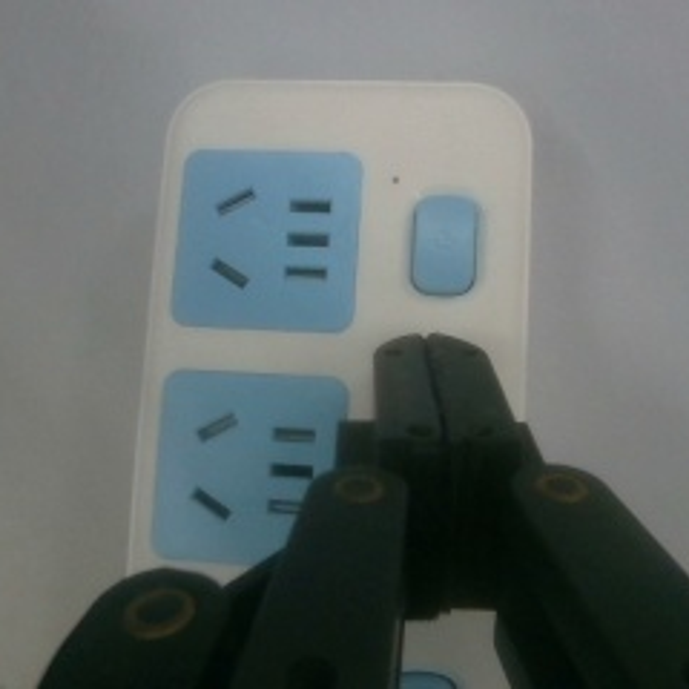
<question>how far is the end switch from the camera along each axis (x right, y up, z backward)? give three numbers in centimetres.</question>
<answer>(1.4, 1.8, -11.1)</answer>
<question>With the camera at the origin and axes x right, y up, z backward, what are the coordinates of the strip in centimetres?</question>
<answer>(-0.6, 4.2, -11.7)</answer>
